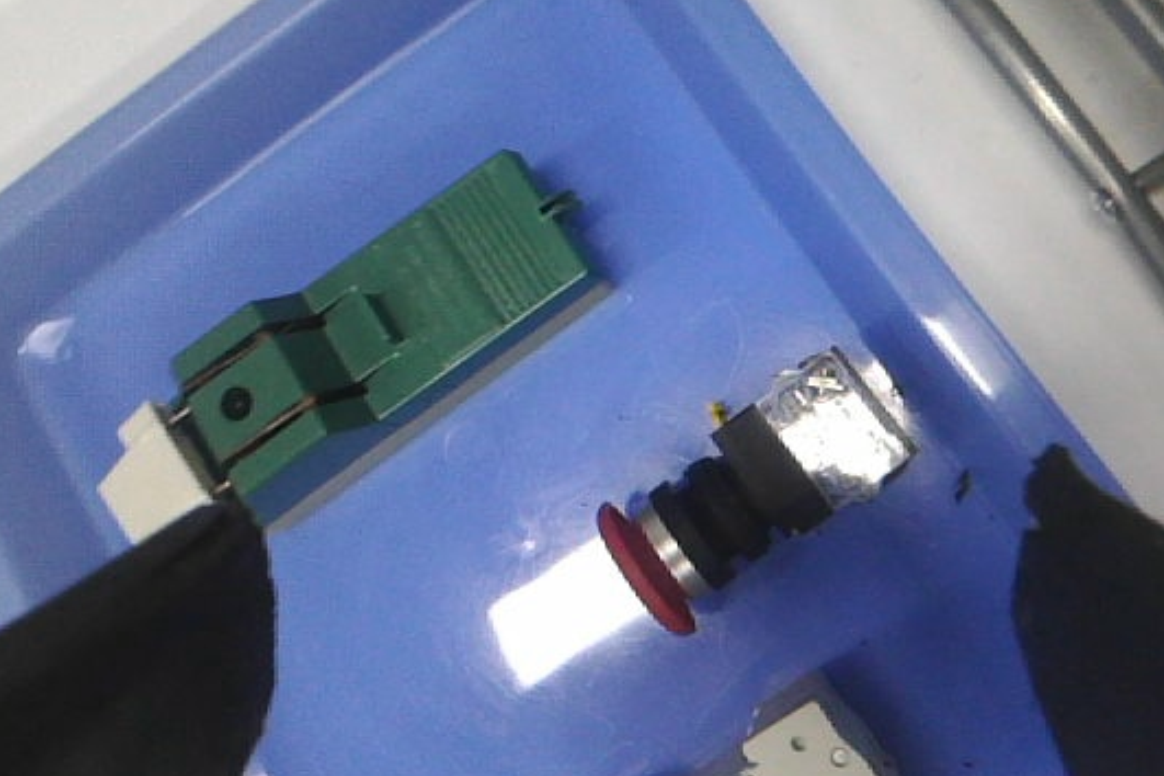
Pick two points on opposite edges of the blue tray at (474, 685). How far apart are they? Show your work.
Real size ≈ 23.4 cm
Edges: (252, 774), (932, 252)
Apparent size = √((932 − 252)² + (774 − 252)²) = 857 px
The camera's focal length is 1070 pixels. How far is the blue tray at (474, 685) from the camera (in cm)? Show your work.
Distance from the camera = focal length × real size ÷ apparent size = 1070 × 23.4 ÷ 857 = 29.2 cm
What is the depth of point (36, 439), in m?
0.32
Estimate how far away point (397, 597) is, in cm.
30.3
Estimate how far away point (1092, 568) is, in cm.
9.7
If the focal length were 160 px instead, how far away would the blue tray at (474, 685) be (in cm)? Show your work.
Distance from the camera = focal length × real size ÷ apparent size = 160 × 23.4 ÷ 857 = 4.4 cm
